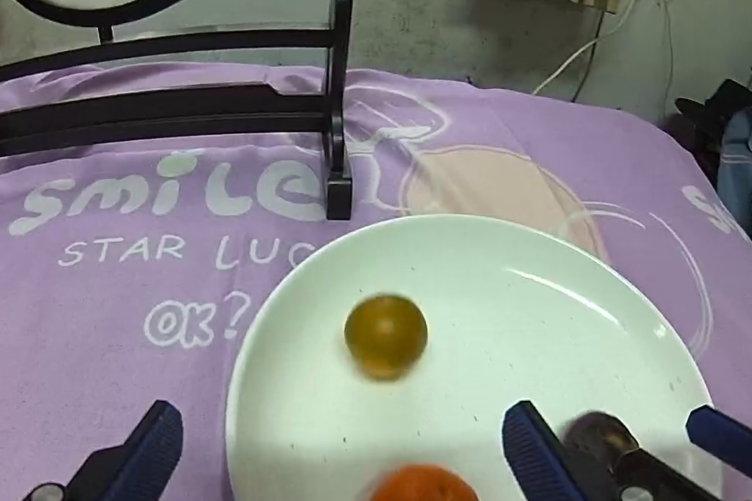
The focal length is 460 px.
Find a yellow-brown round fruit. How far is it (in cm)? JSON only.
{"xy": [387, 327], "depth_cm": 19.7}
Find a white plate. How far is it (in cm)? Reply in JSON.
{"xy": [526, 317], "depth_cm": 25.0}
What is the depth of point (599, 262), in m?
0.253
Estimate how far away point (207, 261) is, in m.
0.258
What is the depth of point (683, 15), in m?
0.747
